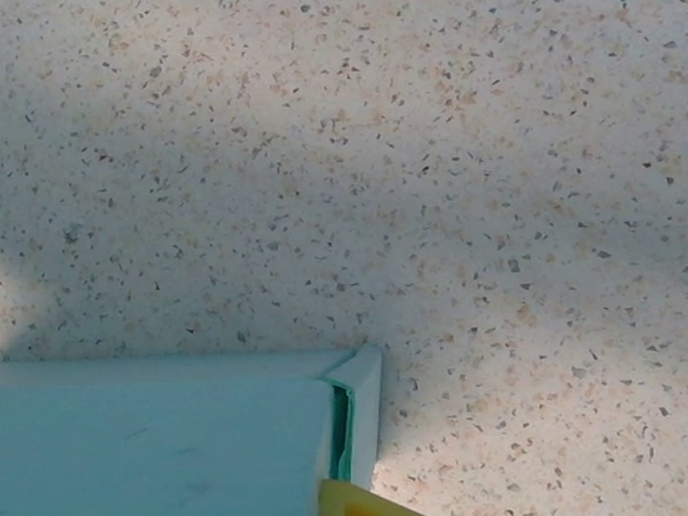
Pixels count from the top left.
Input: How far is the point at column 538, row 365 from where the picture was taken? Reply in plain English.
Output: Maybe 19.4 cm.
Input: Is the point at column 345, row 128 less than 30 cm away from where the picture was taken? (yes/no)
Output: Yes.
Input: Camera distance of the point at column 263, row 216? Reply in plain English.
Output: Looks like 21.5 cm.
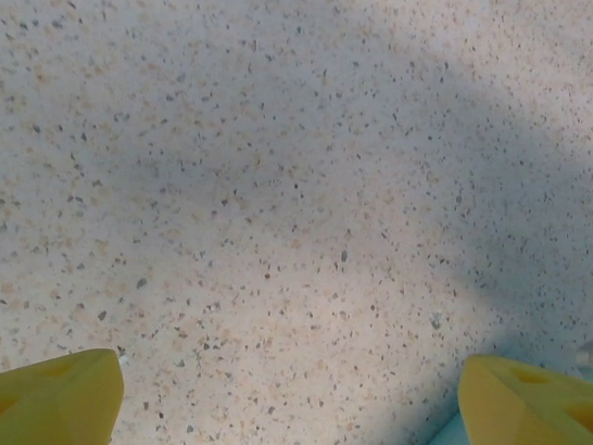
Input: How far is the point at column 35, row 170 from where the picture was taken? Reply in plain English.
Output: Maybe 16.0 cm.
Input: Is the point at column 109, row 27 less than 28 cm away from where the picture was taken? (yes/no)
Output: Yes.
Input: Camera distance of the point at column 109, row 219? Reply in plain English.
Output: Looks like 16.8 cm.
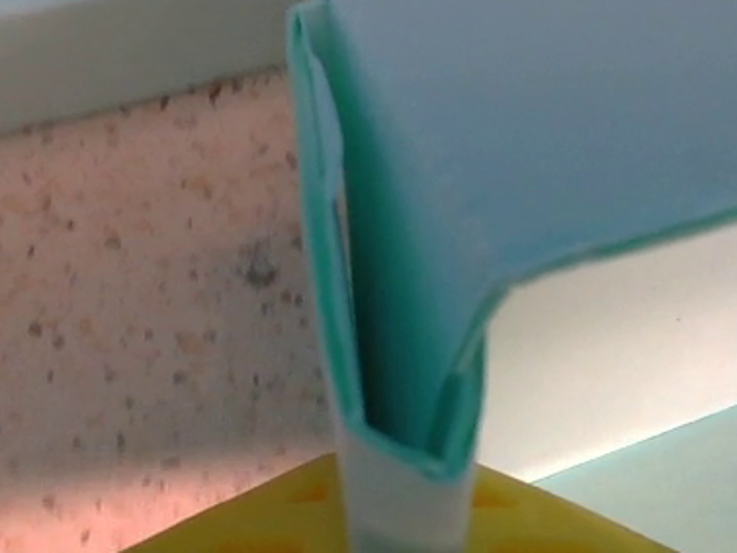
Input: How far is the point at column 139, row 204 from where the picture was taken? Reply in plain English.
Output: Maybe 13.7 cm.
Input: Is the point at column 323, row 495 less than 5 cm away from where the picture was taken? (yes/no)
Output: No.
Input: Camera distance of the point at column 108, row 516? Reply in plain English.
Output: Looks like 13.7 cm.
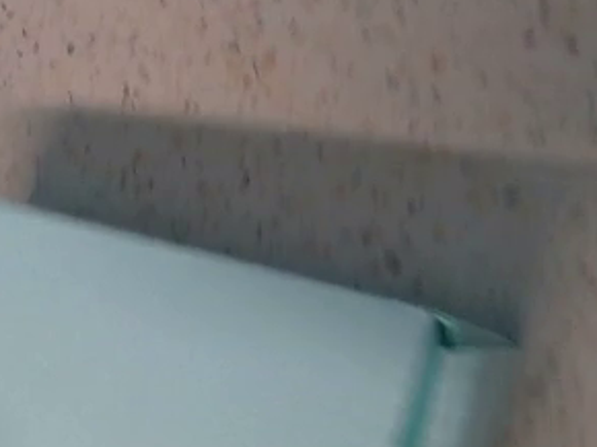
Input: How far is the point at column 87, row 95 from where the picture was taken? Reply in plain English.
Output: Maybe 23.6 cm.
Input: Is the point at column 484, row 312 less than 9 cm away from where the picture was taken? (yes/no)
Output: No.
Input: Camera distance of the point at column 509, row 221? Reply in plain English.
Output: Looks like 17.3 cm.
